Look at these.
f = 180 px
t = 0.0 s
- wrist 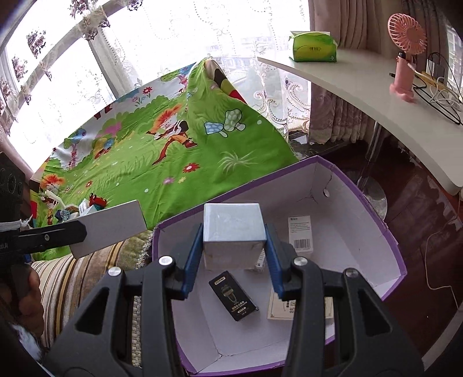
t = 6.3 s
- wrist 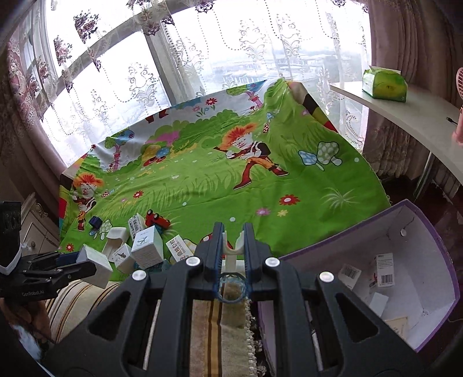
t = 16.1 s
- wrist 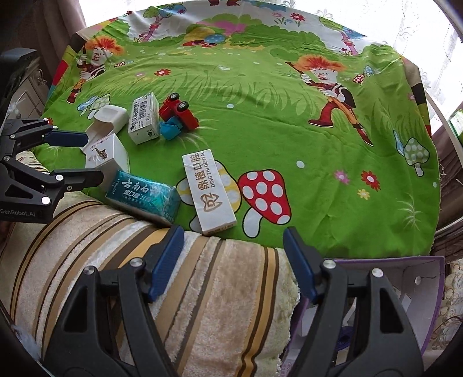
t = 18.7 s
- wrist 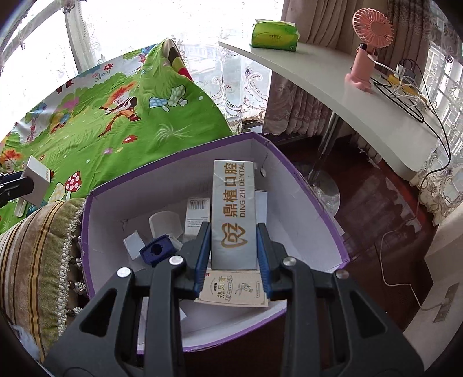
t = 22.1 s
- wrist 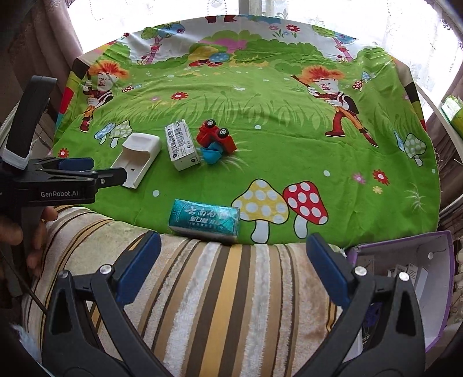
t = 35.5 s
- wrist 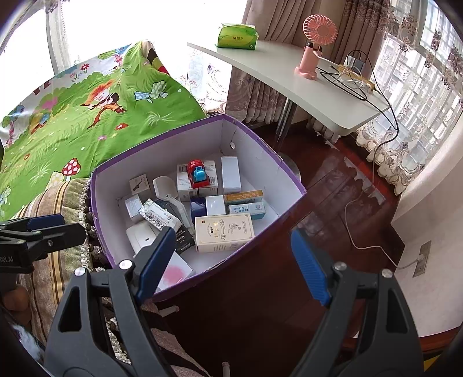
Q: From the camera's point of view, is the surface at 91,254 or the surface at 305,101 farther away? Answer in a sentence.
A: The surface at 305,101 is more distant.
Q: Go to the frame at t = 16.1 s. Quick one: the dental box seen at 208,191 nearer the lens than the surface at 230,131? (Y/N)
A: Y
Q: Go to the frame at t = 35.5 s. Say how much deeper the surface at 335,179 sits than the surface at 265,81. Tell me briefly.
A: Estimated 32.6 inches.
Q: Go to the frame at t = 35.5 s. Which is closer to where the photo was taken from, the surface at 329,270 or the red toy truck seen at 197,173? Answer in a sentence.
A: Pretty sure it's the surface at 329,270.
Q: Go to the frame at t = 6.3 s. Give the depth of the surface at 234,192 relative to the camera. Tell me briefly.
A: Around 14.3 inches.
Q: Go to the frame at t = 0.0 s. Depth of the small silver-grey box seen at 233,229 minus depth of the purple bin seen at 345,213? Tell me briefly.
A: Roughly -5.8 inches.
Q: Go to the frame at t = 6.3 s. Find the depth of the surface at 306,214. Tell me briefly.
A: Roughly 10.7 inches.
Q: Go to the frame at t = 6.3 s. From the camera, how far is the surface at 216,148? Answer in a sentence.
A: Its depth is about 20.9 inches.
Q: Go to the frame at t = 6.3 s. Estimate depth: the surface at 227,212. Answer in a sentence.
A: It's 12.9 inches away.
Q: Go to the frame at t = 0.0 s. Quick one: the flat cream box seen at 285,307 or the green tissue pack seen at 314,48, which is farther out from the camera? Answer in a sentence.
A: The green tissue pack is farther.
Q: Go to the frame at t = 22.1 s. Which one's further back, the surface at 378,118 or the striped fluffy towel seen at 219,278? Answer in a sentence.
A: The surface at 378,118 lies farther out.
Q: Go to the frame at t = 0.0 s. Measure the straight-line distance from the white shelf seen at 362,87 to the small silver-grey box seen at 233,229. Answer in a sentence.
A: That's roughly 14.0 inches.
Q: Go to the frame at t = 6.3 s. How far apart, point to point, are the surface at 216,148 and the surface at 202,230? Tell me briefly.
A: Somewhere around 11.3 inches.
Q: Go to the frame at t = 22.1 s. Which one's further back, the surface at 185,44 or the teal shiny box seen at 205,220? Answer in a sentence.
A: It's the surface at 185,44.
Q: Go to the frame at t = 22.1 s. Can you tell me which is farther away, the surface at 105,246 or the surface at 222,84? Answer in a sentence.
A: The surface at 222,84 is further.
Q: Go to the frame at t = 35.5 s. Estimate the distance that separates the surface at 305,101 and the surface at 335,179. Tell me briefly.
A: roughly 42.7 inches
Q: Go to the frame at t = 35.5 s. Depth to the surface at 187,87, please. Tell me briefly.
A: Approximately 32.5 inches.
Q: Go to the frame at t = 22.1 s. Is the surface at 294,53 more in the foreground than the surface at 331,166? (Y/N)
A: N
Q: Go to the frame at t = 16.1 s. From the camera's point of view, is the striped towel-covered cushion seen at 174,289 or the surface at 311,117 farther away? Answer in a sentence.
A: The surface at 311,117, it's more distant.
